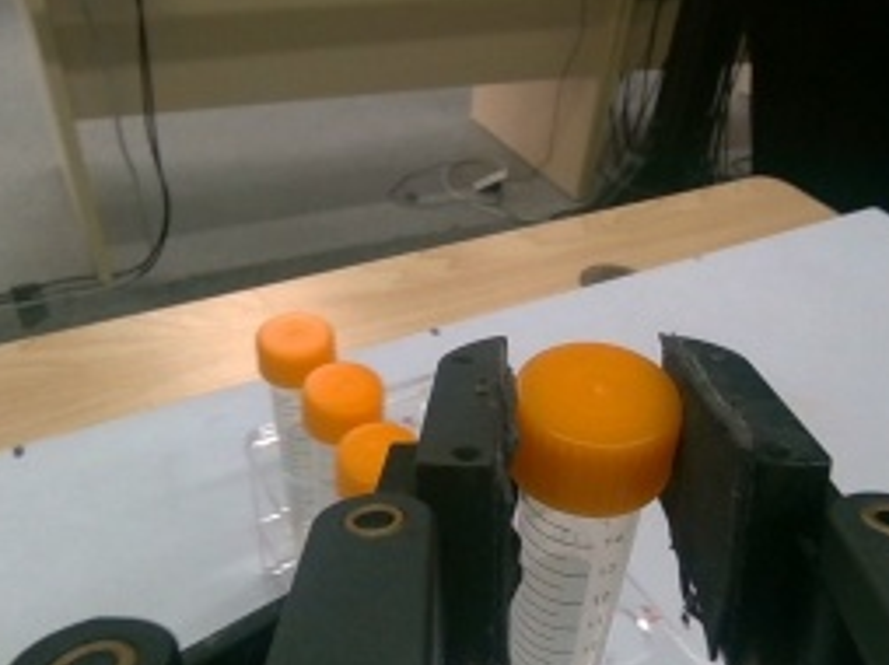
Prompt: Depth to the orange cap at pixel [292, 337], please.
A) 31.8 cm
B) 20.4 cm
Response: B

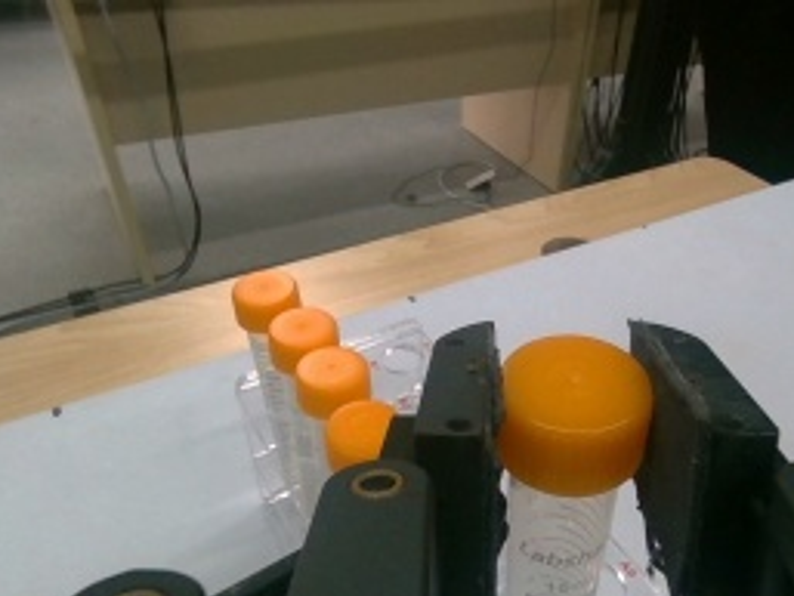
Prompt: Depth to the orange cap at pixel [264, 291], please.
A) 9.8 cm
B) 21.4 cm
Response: B

